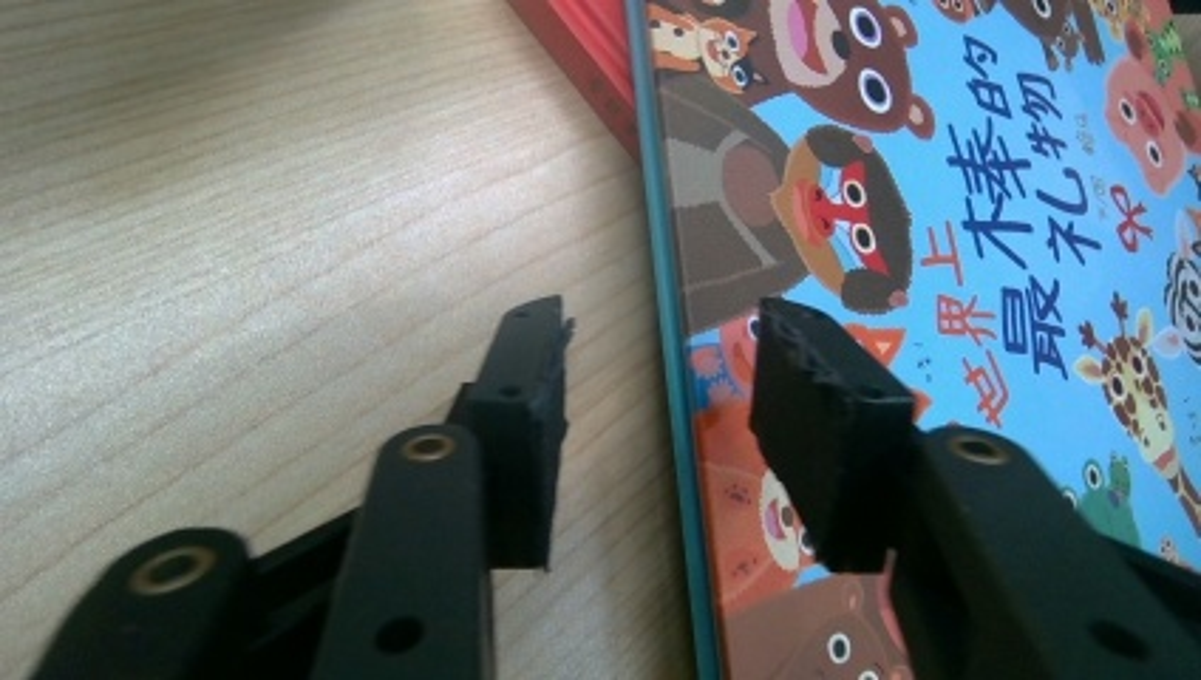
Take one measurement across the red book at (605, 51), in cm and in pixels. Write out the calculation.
Actual size ~ 1.6 cm
Edges: (569, 81), (627, 35)
Size in pixels = sqrt((627 - 569)**2 + (81 - 35)**2) = 74 px
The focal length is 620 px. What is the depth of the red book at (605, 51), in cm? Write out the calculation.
Depth = focal length * actual size / size in pixels = 620 * 1.6 / 74 = 13.4 cm
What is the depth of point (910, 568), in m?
0.072
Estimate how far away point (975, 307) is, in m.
0.154
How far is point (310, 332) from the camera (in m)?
0.103
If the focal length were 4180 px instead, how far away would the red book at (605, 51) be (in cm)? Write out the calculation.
Depth = focal length * actual size / size in pixels = 4180 * 1.6 / 74 = 90.4 cm
